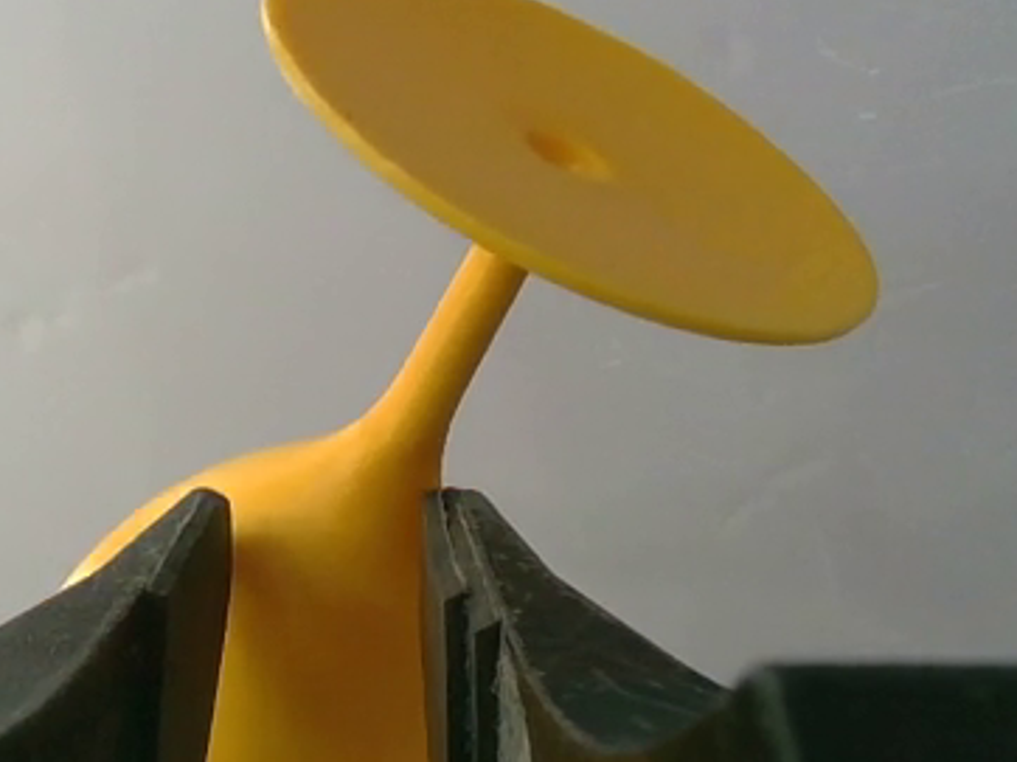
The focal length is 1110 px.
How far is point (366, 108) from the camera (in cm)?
12.2
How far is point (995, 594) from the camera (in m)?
0.57
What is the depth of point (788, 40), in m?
0.51
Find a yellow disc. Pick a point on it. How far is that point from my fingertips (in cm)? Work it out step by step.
Where the fingertips would meet: at (323, 509), depth ≈ 14.9 cm
Yellow disc: at (554, 141), depth ≈ 14.0 cm
Ahead = object depth - fingertip depth = 14.0 - 14.9 = -0.9 cm
Right of the fingertips ≈ 3.0 cm
Down from the fingertips ≈ -4.7 cm
Distance = √(ahead² + right² + down²) = √((-0.9)² + 3.0² + (-4.7)²) = 5.6 cm
